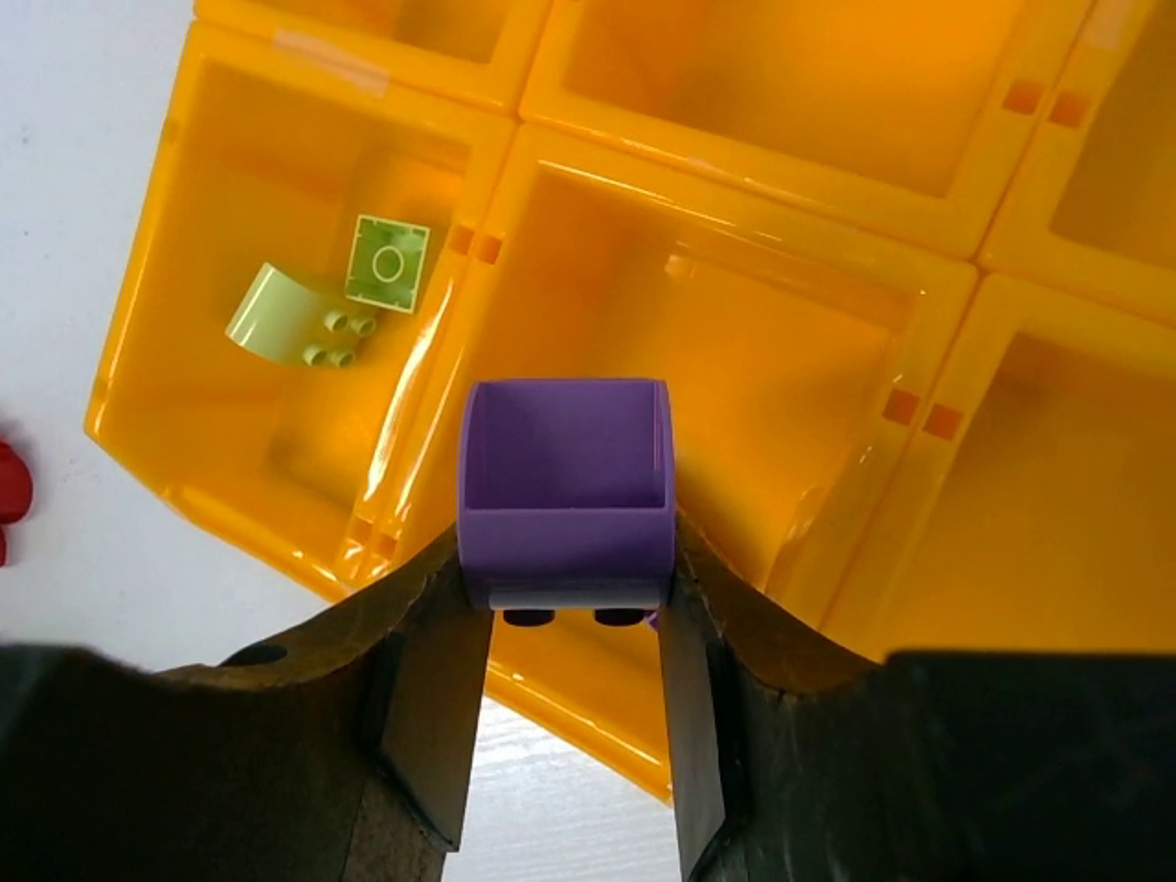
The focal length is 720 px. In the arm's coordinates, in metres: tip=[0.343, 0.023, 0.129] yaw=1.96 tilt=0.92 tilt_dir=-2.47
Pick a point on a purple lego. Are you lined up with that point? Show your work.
Purple lego: pixel (565, 469)
Spot straight below the gripper: (697, 488)
Gap right in the image: about 0.008 m (measured parallel to the ground, though from here the point appears left of the landing spot)
Gap up in the image: about 0.013 m
Image right, in the arm's axes = (cos(yaw), sin(yaw)) = (cos(1.96), sin(1.96)) = (-0.379, 0.925)
Image up, in the arm's axes = (-sin(yaw), cos(yaw)) = (-0.925, -0.379)
Move = gap right * image right + gap up * image up = 0.008 * (-0.379, 0.925) + 0.013 * (-0.925, -0.379) = (-0.015, 0.002) m
Goal = tip + move = (0.343, 0.023) + (-0.015, 0.002) = (0.328, 0.025) m
Length of the move = sqrt((-0.015)^2 + 0.002^2) = 0.015 m
Lined up (within 0.02 m)? 0.015 < 0.02, so yes
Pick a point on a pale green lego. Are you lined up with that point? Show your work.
Pale green lego: pixel (287, 322)
Spot straight below the gripper: (697, 488)
Gap right in the image: about -0.139 m
Gap up in the image: about 0.059 m
Image right, in the arm's axes = (cos(yaw), sin(yaw)) = (cos(1.96), sin(1.96)) = (-0.379, 0.925)
Image up, in the arm's axes = (-sin(yaw), cos(yaw)) = (-0.925, -0.379)
Move = gap right * image right + gap up * image up = -0.139 * (-0.379, 0.925) + 0.059 * (-0.925, -0.379) = (-0.002, -0.151) m
Goal = tip + move = (0.343, 0.023) + (-0.002, -0.151) = (0.341, -0.128) m
Length of the move = sqrt((-0.002)^2 + (-0.151)^2) = 0.151 m
Lined up (within 0.02 m)? 0.151 >= 0.02, so no
